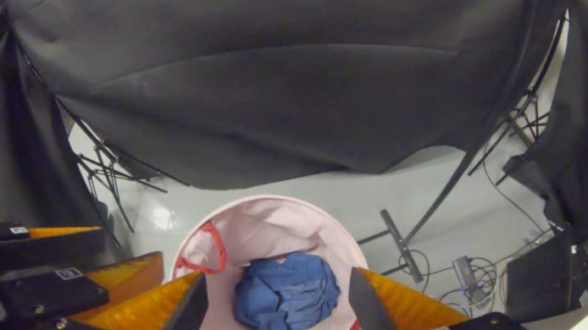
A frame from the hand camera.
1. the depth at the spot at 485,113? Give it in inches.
28.8 in.
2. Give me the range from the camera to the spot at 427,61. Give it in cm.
55.3 cm.
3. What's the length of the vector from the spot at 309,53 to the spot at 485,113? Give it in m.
0.643 m.
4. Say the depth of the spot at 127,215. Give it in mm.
960 mm.
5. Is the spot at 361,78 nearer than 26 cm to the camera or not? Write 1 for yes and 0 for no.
0
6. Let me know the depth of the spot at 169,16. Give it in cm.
44.4 cm.
